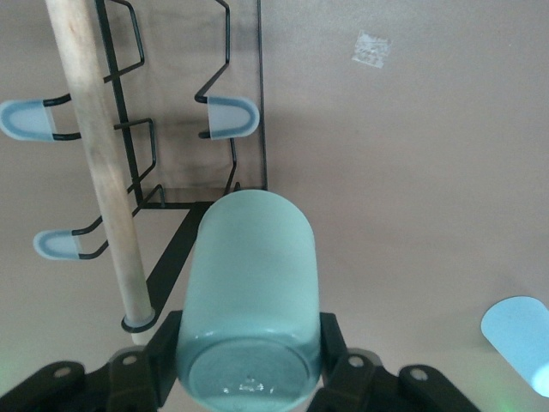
Of the pair point (459, 153) and point (37, 366), the one farther out is point (37, 366).
The distance from the camera to point (421, 332) is 412mm.
In this image, the depth of point (228, 110) is roughly 158mm.
As far as I can tell, point (262, 302) is 124mm from the camera.
The range from the camera to point (167, 166) is 327mm.
Relative to the camera, point (503, 164) sits at a depth of 321mm.
